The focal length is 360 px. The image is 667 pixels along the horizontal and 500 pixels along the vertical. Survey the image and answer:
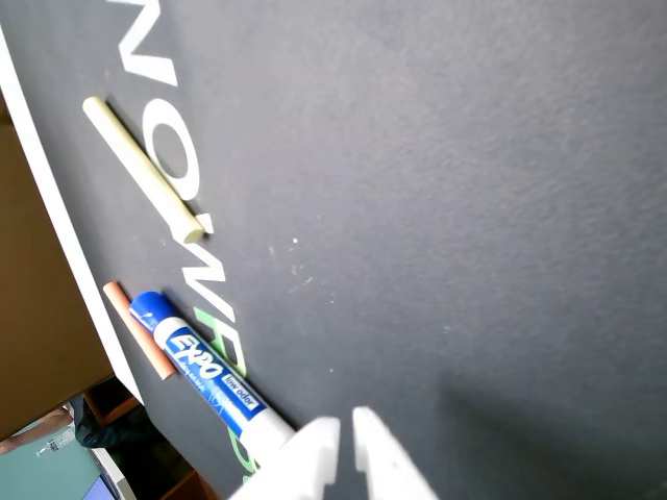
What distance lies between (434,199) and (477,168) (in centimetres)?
1.1

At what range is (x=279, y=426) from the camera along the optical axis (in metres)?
0.153

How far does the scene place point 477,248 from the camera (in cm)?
7.3

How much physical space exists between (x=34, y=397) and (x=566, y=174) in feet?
1.973

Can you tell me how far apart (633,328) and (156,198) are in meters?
0.154

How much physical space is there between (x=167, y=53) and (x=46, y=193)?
0.886 ft

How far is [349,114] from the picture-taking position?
8.2 centimetres

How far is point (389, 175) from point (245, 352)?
0.117 metres

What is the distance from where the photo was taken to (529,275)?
6.9 centimetres

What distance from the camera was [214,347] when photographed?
187 millimetres

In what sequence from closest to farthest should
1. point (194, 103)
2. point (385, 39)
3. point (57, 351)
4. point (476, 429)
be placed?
point (385, 39) → point (476, 429) → point (194, 103) → point (57, 351)

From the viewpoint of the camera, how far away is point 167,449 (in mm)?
1835

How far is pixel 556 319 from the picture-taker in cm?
6.8

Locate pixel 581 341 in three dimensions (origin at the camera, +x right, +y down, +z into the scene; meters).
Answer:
(0.046, 0.016, 0.067)

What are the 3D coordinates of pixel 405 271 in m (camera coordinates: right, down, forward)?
(0.018, 0.004, 0.088)

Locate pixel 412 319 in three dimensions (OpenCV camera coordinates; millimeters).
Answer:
(20, 16, 92)

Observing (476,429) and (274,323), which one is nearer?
(476,429)

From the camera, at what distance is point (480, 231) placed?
7.2 cm

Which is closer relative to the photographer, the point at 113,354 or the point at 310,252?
the point at 310,252

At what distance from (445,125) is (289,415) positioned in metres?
0.136

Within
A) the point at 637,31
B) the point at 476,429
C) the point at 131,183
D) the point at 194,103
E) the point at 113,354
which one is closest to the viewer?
the point at 637,31

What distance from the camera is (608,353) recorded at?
64mm

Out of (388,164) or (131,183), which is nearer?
(388,164)
